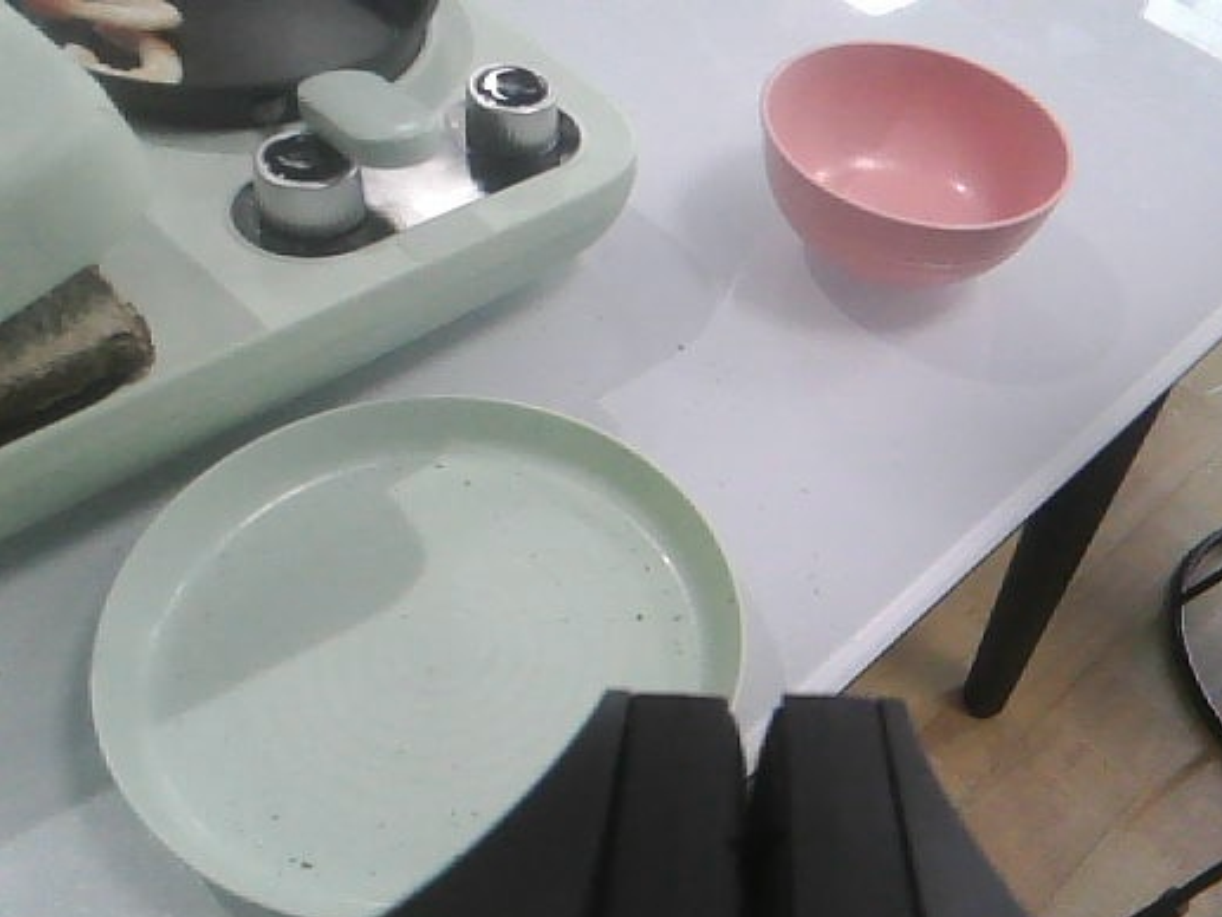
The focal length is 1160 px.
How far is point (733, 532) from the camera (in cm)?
41.6
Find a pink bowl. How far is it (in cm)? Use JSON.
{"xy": [913, 164], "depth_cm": 55.3}
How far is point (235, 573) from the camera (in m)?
0.365
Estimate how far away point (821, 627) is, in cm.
39.6
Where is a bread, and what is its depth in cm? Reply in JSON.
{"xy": [79, 341], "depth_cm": 31.9}
